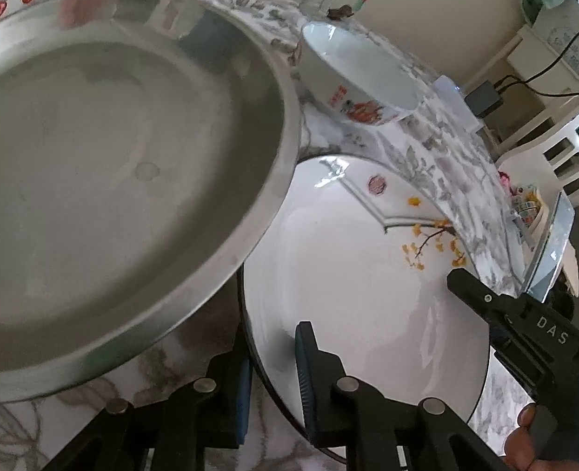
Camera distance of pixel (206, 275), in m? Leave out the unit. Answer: 0.072
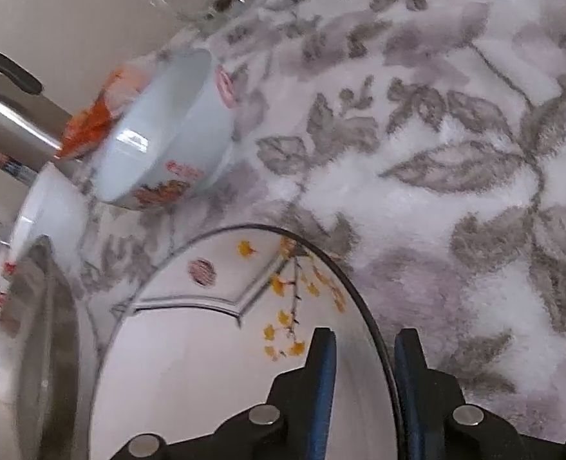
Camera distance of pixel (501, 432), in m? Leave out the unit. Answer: 0.062
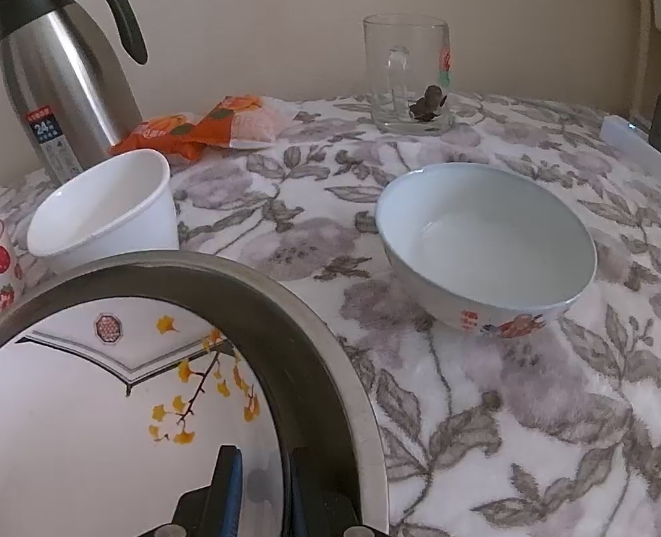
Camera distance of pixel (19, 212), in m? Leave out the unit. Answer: 0.397
